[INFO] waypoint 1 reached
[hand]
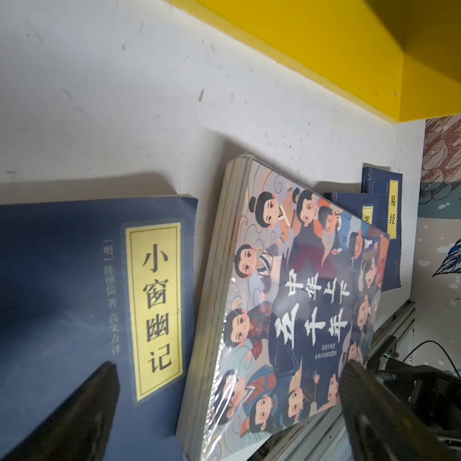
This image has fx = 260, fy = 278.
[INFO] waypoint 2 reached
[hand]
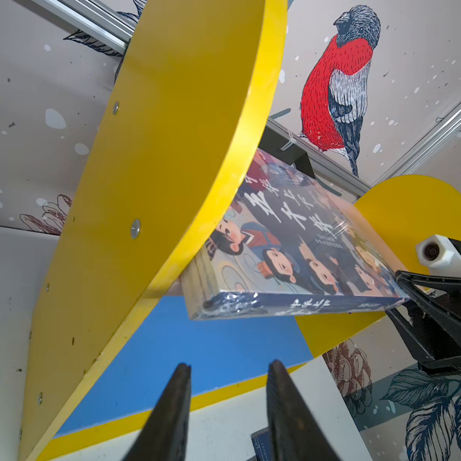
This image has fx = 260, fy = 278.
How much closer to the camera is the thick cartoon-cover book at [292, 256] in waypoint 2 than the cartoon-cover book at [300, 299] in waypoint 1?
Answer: 1.7 in
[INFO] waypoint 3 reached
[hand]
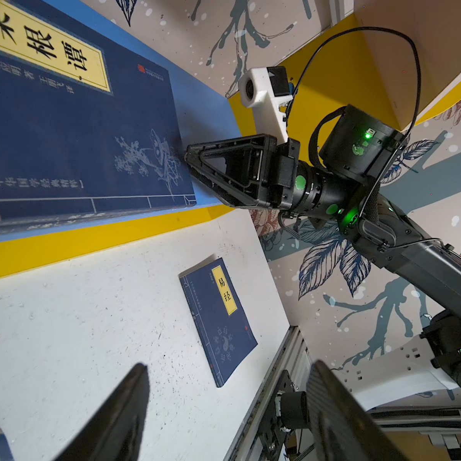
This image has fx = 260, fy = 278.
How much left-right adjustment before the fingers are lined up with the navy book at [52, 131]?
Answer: left by 3.9 in
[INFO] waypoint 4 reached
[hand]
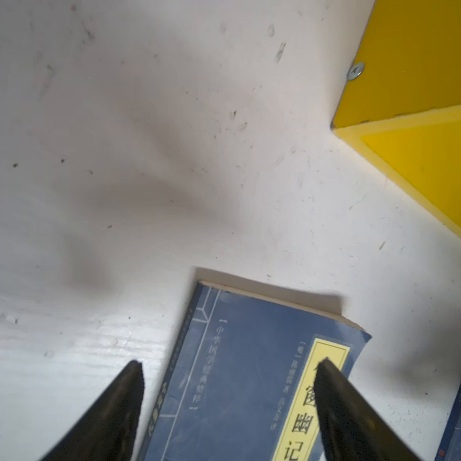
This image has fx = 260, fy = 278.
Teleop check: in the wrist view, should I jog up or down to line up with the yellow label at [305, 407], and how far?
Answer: down by 3.8 in
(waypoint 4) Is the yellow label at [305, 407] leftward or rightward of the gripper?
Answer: right
